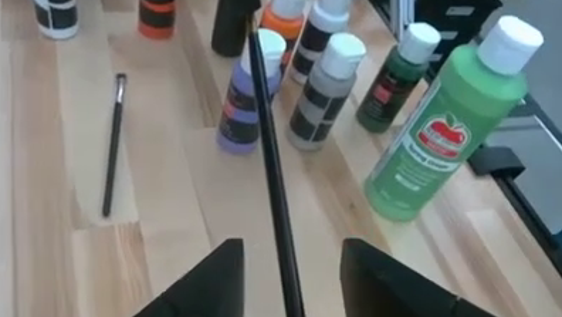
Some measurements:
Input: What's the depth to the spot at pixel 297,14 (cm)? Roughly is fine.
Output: The depth is 37 cm.
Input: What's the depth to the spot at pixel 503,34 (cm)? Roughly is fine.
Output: The depth is 26 cm.
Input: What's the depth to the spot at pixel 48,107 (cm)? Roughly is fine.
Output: The depth is 35 cm.
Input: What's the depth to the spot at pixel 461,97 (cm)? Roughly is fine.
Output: The depth is 28 cm.
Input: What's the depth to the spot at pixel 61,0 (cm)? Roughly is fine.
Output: The depth is 37 cm.
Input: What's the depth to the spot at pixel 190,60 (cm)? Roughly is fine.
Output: The depth is 43 cm.
